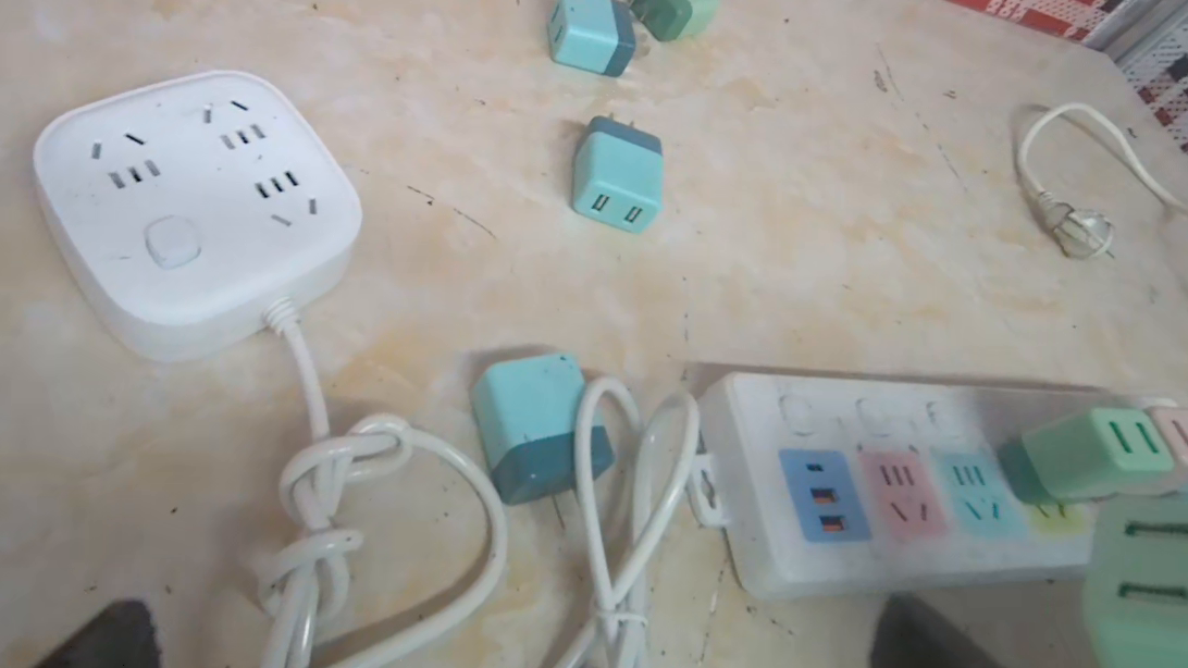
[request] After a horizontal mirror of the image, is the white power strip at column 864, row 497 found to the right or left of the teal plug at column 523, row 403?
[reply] Left.
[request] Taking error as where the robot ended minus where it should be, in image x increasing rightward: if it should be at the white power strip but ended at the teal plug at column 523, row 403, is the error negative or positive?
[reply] Negative.
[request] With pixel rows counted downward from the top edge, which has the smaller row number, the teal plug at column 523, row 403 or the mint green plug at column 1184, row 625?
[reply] The teal plug.
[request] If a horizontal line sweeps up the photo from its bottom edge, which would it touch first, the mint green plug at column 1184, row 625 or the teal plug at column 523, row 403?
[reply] The mint green plug.
